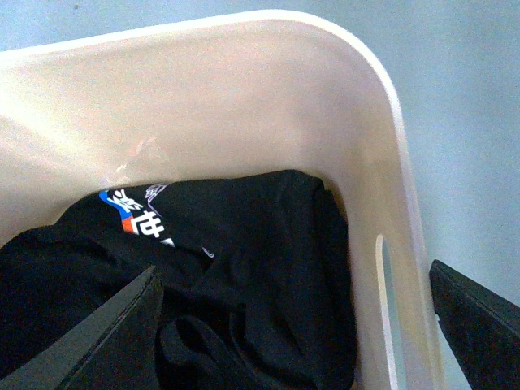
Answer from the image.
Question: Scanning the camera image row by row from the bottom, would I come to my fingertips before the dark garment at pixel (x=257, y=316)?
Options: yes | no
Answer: no

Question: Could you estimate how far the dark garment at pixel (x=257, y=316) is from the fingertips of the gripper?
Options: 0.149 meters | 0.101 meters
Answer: 0.149 meters

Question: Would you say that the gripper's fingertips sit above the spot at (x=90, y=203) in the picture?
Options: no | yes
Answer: no

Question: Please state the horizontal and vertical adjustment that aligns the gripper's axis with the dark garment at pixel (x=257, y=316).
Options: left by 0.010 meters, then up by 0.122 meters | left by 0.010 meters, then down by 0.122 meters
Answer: left by 0.010 meters, then down by 0.122 meters

